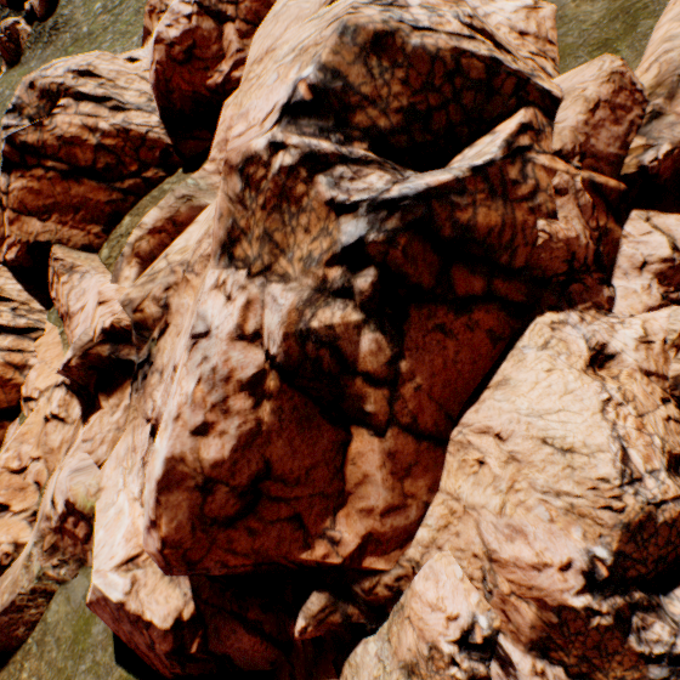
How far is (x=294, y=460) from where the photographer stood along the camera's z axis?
8398 mm

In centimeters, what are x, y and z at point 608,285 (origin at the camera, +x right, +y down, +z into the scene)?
(622, -125, 899)

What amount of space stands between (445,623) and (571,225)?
8423mm

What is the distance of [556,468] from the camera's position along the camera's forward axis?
636 centimetres

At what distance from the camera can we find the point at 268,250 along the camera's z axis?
29.0 ft

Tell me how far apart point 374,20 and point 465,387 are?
8586 mm

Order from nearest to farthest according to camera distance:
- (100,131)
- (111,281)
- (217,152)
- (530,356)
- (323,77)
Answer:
(530,356), (323,77), (111,281), (217,152), (100,131)

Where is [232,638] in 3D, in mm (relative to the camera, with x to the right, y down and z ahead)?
(-2793, 7752, 10076)

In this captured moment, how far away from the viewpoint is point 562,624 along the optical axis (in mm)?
5845

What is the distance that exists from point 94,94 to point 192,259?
63.2 ft

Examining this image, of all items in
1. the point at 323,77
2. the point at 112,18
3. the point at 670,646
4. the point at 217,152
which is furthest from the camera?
the point at 112,18

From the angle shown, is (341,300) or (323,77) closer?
(341,300)

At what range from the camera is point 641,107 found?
30.9 feet

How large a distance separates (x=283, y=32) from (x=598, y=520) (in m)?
23.8

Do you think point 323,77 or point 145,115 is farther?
point 145,115

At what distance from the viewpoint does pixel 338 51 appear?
879cm

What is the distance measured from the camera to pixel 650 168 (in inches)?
349

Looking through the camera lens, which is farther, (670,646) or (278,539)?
(278,539)

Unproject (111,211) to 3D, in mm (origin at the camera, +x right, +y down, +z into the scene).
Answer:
(-14521, -8124, 24685)

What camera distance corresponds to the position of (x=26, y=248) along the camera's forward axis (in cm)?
2458

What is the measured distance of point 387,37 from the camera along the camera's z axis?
8.85m

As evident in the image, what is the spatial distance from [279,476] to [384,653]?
410 cm

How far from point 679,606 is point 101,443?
59.1ft
